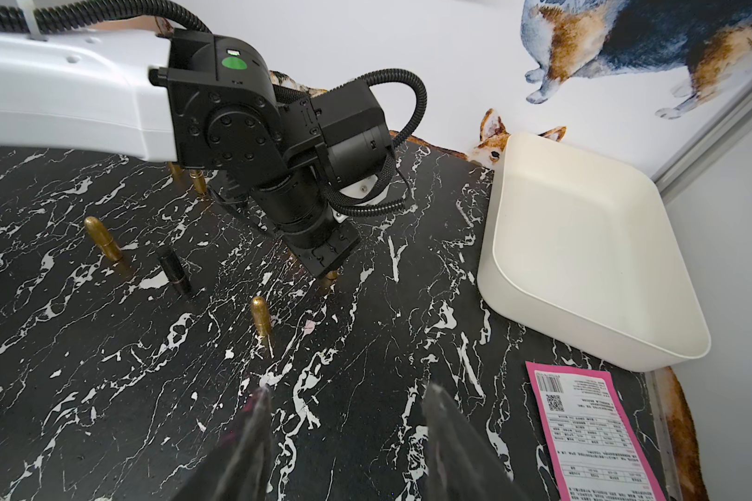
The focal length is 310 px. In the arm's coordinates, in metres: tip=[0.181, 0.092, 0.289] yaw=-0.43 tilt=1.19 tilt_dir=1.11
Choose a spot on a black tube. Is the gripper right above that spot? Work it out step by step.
Black tube: at (174, 271)
Where the gripper would land: (328, 486)
Error right in the image ≈ -0.198 m
Error up in the image ≈ 0.187 m
Image right, in the arm's axes = (cos(yaw), sin(yaw)) = (cos(-0.43), sin(-0.43)) = (0.909, -0.417)
Image up, in the arm's axes = (-sin(yaw), cos(yaw)) = (0.417, 0.909)
Move = error right * image right + error up * image up = -0.198 * (0.909, -0.417) + 0.187 * (0.417, 0.909) = (-0.102, 0.253) m
Goal = tip + move = (0.181, 0.092) + (-0.102, 0.253) = (0.079, 0.345) m
Length of the move = sqrt((-0.102)^2 + 0.253^2) = 0.273 m
Lined up (within 0.02 m)? 0.273 >= 0.02, so no
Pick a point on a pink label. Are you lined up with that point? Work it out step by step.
Pink label: at (588, 435)
Where the gripper would land: (328, 486)
Error right in the image ≈ 0.291 m
Error up in the image ≈ 0.046 m
Image right, in the arm's axes = (cos(yaw), sin(yaw)) = (cos(-0.43), sin(-0.43)) = (0.909, -0.417)
Image up, in the arm's axes = (-sin(yaw), cos(yaw)) = (0.417, 0.909)
Move = error right * image right + error up * image up = 0.291 * (0.909, -0.417) + 0.046 * (0.417, 0.909) = (0.284, -0.080) m
Goal = tip + move = (0.181, 0.092) + (0.284, -0.080) = (0.465, 0.012) m
Length of the move = sqrt(0.284^2 + (-0.080)^2) = 0.295 m
Lined up (within 0.02 m)? 0.295 >= 0.02, so no
